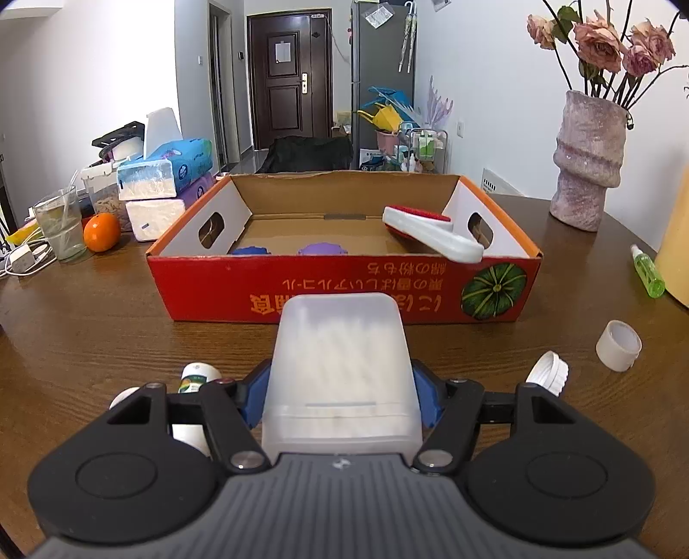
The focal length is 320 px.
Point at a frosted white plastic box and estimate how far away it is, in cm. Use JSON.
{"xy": [340, 385], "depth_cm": 10.2}
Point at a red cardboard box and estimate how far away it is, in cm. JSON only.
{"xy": [283, 214], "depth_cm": 44.5}
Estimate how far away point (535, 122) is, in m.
0.906
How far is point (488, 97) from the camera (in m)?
1.223
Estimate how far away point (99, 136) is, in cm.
207.7
